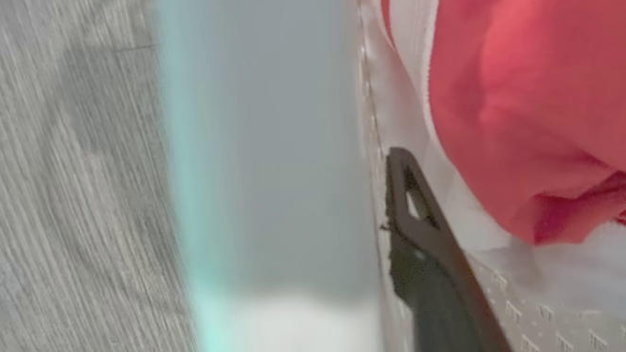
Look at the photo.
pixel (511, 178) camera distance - 0.15 m.
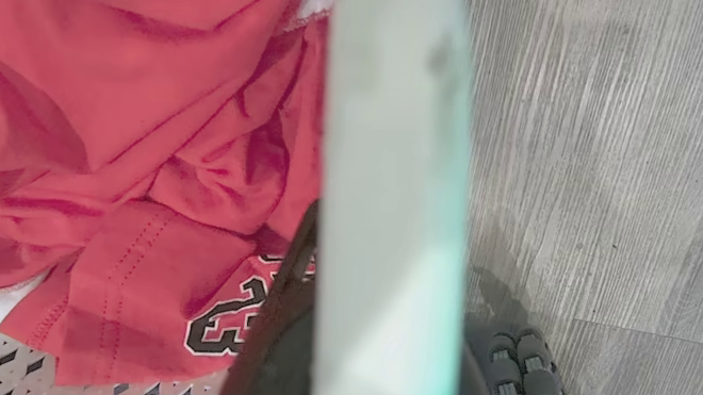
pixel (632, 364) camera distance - 0.47 m.
